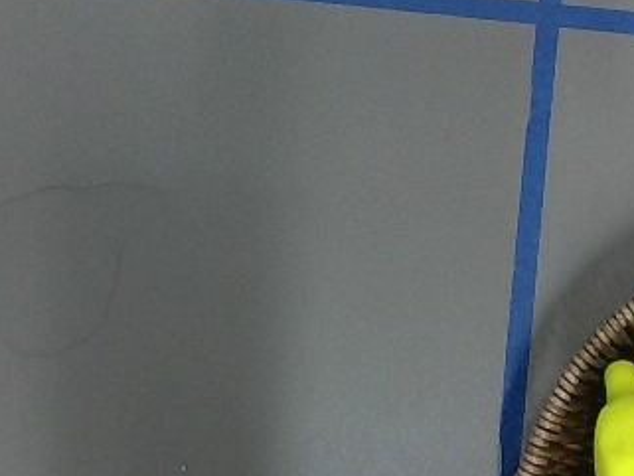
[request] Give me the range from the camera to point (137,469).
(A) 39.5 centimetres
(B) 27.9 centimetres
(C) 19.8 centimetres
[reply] A
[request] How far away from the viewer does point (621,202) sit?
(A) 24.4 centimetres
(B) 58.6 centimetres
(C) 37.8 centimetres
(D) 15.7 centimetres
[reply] C
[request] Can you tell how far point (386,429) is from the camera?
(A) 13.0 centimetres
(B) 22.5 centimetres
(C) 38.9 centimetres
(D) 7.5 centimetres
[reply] C
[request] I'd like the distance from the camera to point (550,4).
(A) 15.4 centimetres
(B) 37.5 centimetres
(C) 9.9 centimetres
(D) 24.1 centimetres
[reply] B
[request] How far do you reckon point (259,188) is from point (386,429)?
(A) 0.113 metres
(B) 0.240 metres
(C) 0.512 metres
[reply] A
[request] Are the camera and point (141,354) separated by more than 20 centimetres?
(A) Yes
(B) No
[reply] A
